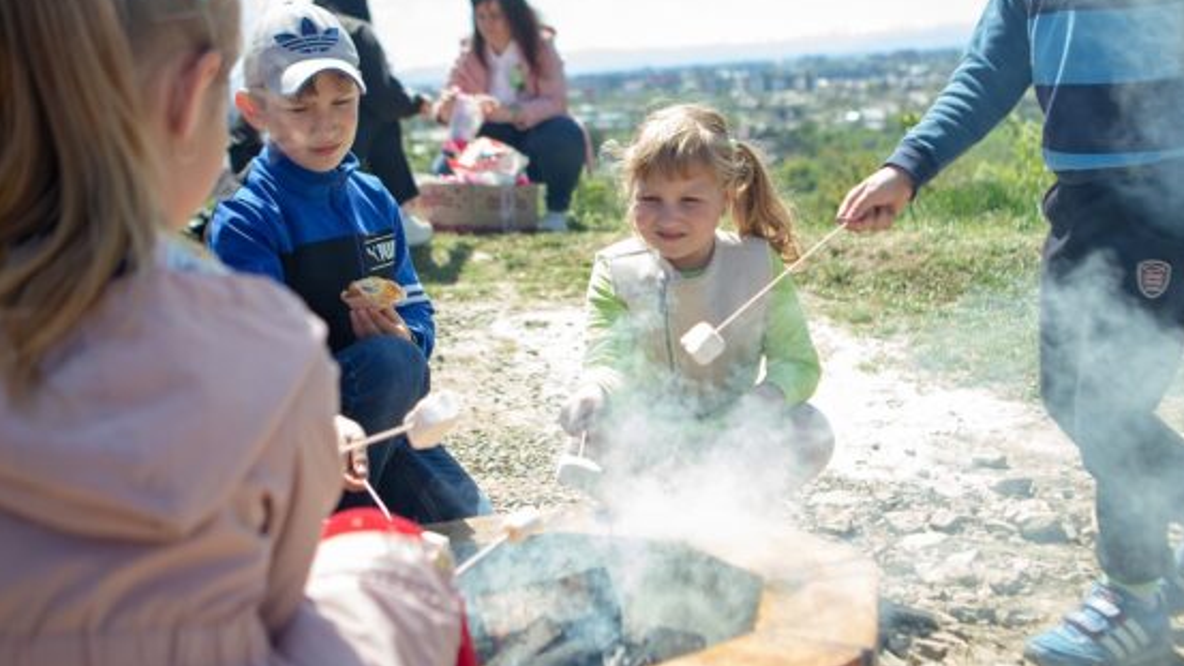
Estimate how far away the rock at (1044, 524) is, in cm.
338.0
